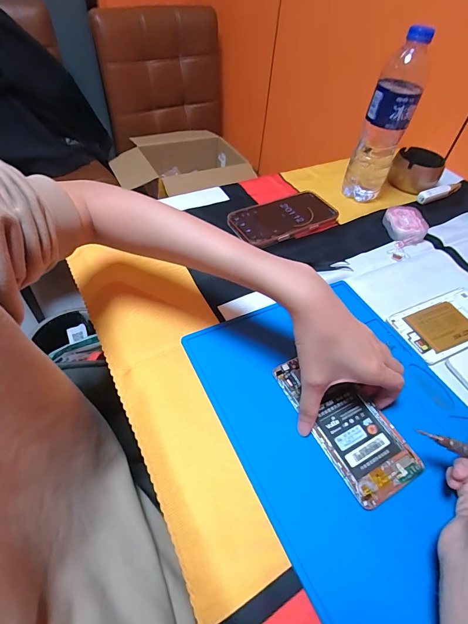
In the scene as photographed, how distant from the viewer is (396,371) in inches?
11.94

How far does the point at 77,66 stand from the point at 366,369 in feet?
5.60

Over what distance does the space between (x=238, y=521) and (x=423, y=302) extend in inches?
13.24

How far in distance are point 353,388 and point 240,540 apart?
0.555ft

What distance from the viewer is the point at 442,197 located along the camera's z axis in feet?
1.98

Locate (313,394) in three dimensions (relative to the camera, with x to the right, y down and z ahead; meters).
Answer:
(0.068, 0.071, 0.287)

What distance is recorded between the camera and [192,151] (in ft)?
3.62

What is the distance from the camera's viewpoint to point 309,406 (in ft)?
0.96

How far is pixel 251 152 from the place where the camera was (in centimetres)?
138.5

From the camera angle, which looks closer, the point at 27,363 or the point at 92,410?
the point at 27,363

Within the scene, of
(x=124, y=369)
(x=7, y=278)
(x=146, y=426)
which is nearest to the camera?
(x=7, y=278)

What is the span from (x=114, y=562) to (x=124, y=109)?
1248 millimetres

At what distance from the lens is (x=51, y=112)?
1.09 metres

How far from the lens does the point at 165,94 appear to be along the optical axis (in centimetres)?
114.9

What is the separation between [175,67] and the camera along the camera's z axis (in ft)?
3.65

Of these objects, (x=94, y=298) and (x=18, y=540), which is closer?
(x=18, y=540)

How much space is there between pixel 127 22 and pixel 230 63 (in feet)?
1.18

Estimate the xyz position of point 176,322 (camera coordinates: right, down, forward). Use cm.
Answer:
(-6.4, 1.2, 37.8)

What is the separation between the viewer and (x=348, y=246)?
19.42 inches

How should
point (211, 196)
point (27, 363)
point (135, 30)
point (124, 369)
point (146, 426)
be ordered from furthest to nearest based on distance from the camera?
1. point (135, 30)
2. point (211, 196)
3. point (124, 369)
4. point (146, 426)
5. point (27, 363)

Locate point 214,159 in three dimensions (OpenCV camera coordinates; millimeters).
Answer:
(-64, -513, 1133)

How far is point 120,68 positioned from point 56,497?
119.1 centimetres
